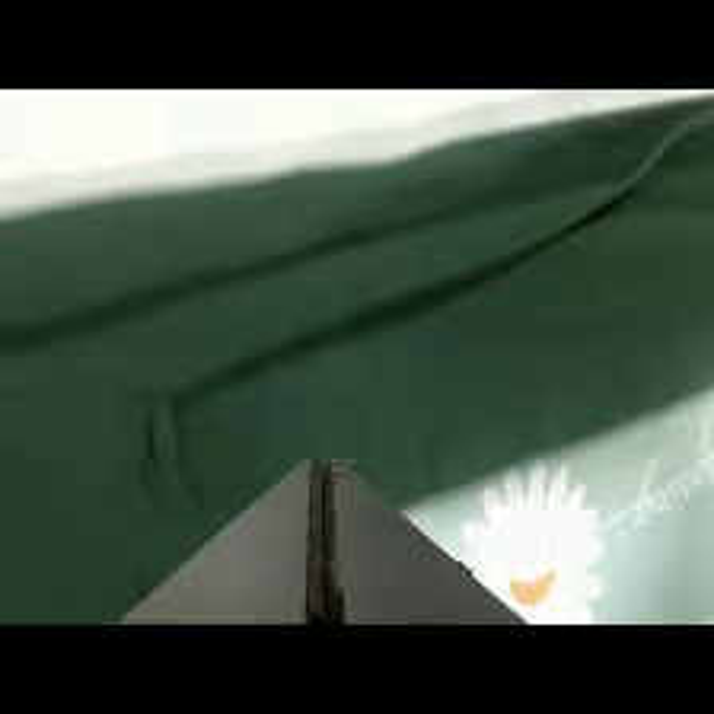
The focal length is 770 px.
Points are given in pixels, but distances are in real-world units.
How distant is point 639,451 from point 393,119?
10.18 inches

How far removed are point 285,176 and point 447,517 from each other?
0.614 feet

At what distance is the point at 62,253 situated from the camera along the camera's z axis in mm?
283

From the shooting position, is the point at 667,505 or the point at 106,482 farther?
the point at 667,505

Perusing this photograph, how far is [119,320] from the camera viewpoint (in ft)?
0.971

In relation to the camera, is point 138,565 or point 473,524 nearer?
point 138,565

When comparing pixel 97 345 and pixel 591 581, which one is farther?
pixel 591 581

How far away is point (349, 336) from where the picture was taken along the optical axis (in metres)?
0.354

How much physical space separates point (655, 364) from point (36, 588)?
0.377 m

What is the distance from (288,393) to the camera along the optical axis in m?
0.338

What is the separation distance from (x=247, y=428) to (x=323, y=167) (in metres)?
0.122

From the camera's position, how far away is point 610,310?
1.488ft

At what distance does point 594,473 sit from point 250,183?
0.880ft

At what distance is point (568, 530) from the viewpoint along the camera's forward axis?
440 mm

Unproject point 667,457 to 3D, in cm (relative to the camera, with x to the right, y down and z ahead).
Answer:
(21.5, 5.7, 49.1)

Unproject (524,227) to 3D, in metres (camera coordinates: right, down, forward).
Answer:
(0.103, -0.076, 0.413)

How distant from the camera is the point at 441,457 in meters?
0.387

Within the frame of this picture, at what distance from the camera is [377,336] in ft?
1.190

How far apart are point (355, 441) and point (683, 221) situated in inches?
11.07

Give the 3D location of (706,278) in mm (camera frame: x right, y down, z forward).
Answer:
(246, -60, 505)

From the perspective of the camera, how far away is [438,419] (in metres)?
0.385
